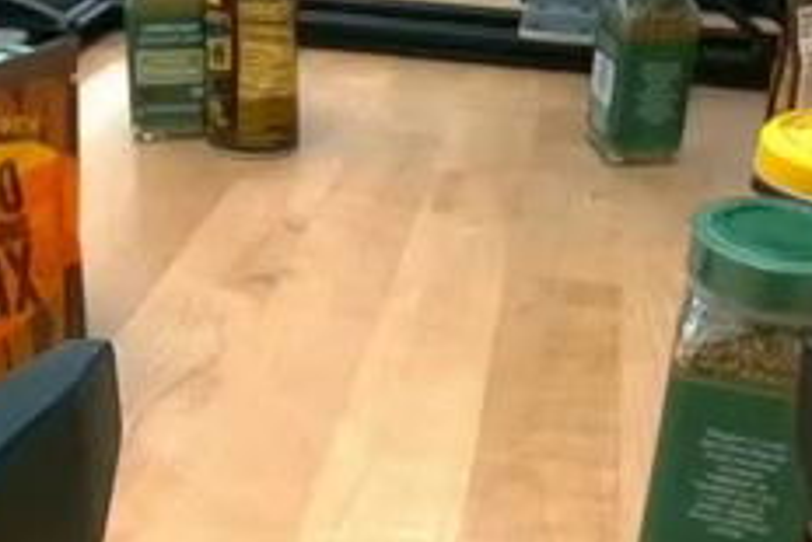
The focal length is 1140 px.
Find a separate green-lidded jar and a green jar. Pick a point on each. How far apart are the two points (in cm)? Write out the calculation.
Separate green-lidded jar: at (782, 257), depth ~ 27.4 cm
Green jar: at (649, 19), depth ~ 56.6 cm
Gap in the image plane ~ 11.6 cm
Depth gap = 56.6 - 27.4 = 29.2 cm
Total distance = sqrt(gap in the image plane**2 + depth gap**2) = sqrt(11.6**2 + 29.2**2) = 31.4 cm
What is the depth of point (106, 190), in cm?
55.3
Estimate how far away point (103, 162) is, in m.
0.583
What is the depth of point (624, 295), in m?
0.473
